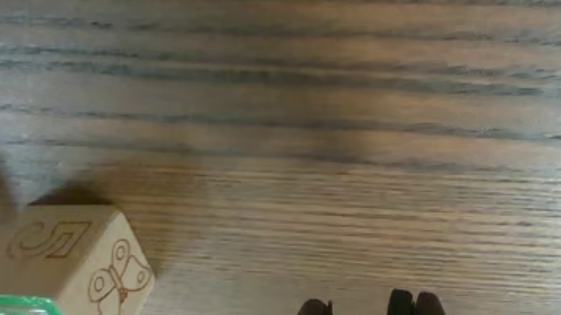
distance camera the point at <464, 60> 9.3 cm.
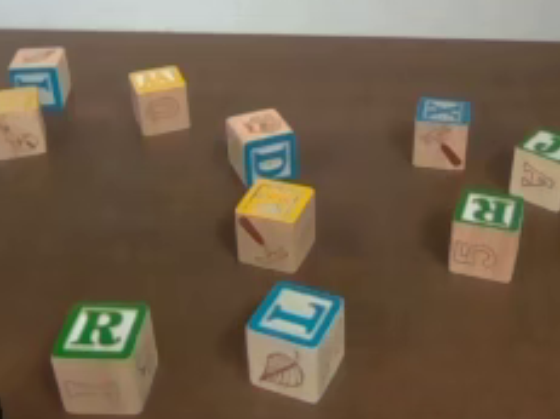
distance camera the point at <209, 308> 37.7 cm.
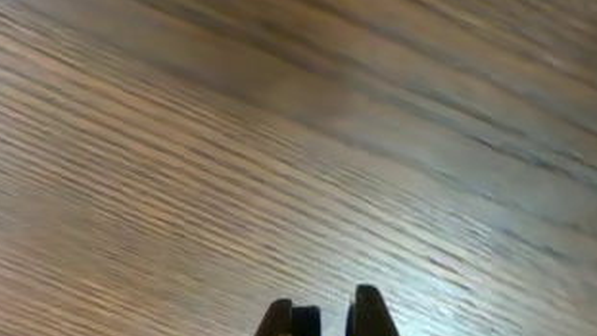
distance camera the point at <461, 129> 11.3 cm.
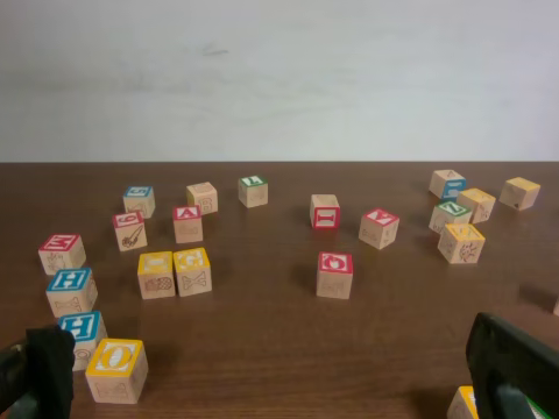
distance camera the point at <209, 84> 56.9 cm.
